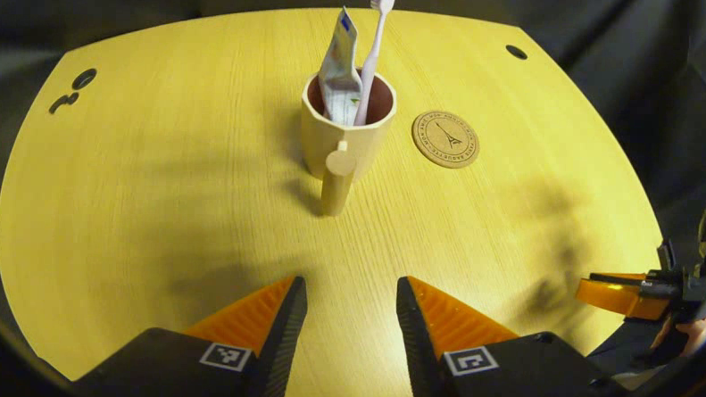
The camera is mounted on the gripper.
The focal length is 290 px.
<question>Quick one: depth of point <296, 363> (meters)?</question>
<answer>0.212 meters.</answer>
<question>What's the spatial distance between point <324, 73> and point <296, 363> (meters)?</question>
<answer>0.279 meters.</answer>
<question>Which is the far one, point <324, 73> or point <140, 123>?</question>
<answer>Point <140, 123>.</answer>
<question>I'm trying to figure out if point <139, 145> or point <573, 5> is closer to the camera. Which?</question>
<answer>Point <139, 145>.</answer>
